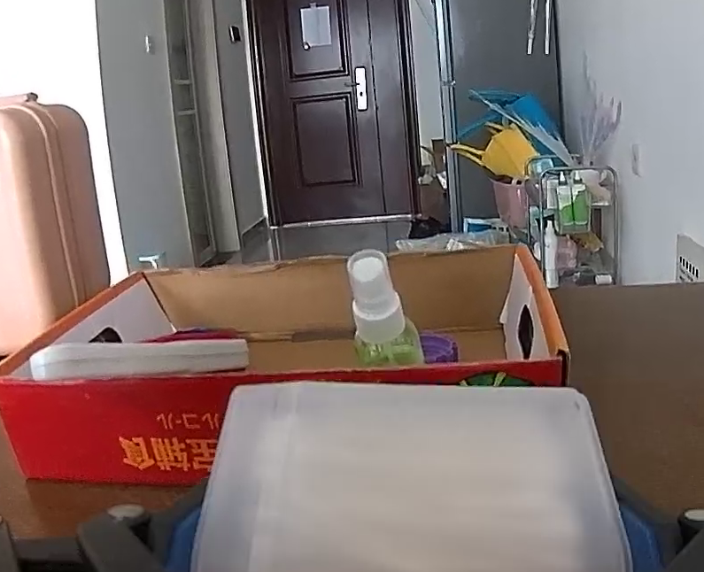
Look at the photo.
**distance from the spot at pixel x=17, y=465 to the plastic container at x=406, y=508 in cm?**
The actual distance between the spot at pixel x=17, y=465 and the plastic container at x=406, y=508 is close to 36.8 cm.

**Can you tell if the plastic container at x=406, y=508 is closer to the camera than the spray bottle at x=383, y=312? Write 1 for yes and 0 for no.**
1

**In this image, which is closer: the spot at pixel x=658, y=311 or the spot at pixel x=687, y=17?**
Measured from the camera, the closer of the spot at pixel x=658, y=311 and the spot at pixel x=687, y=17 is the spot at pixel x=658, y=311.

